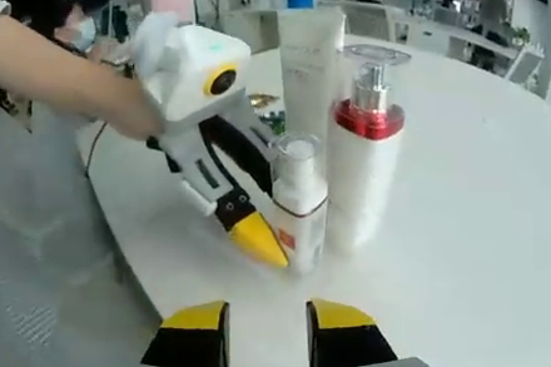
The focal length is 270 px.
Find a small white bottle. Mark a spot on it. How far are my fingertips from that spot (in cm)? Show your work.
Where the fingertips would meet: pixel (290, 295), depth ≈ 12.8 cm
Small white bottle: pixel (299, 184), depth ≈ 14.7 cm
Forward = object depth − fingertip depth = 14.7 − 12.8 = 1.9 cm
Right of the fingertips ≈ 0.6 cm
Down from the fingertips ≈ -5.6 cm
Total distance = √(forward² + right² + down²) = √(1.9² + 0.6² + (-5.6)²) = 5.9 cm
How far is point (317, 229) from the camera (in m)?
0.169
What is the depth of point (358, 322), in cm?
8.0
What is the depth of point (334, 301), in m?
0.191
